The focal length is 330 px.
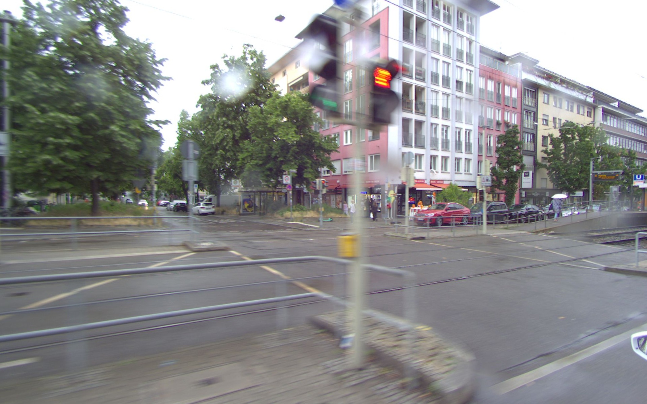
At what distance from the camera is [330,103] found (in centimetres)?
272

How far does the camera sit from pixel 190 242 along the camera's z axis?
1019 centimetres

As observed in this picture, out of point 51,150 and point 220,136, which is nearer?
point 51,150

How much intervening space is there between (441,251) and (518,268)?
2.43 meters

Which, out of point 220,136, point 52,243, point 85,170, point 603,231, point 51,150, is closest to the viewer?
point 52,243

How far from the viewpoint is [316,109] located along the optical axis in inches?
112

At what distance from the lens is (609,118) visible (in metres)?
57.1

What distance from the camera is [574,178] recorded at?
40014 millimetres

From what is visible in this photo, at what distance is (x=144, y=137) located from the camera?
18.7m

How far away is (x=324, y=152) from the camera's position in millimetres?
30999

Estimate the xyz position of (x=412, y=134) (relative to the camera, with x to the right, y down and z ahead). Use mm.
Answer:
(7910, -6121, 30171)

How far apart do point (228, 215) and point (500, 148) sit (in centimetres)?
2731

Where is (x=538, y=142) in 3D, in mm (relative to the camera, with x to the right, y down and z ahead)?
(28205, -7911, 43936)

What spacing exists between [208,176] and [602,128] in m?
62.7

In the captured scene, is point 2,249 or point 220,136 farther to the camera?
point 220,136

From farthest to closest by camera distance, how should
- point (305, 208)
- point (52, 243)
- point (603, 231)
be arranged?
point (305, 208), point (603, 231), point (52, 243)

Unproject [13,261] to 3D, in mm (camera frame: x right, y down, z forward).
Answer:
(-6962, 1216, 7404)

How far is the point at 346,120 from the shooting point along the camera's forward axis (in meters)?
2.91

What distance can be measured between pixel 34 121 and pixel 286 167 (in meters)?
14.9

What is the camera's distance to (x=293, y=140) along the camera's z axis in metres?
26.6

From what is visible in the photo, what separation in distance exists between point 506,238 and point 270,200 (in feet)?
62.5

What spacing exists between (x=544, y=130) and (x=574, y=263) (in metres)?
44.6

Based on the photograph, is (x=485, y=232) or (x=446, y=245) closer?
(x=446, y=245)
